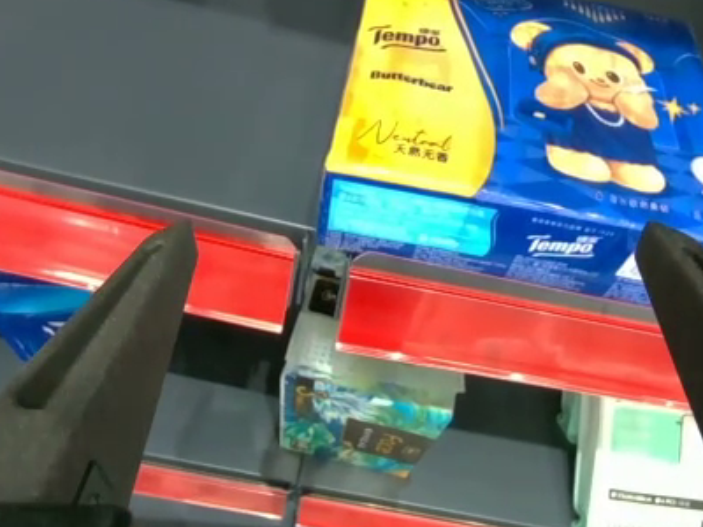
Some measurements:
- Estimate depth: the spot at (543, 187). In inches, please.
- 7.8 inches.
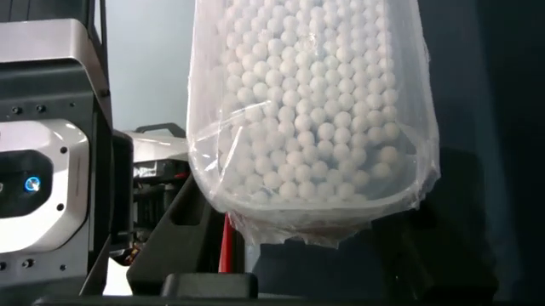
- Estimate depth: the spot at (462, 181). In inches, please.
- 5.7 inches.
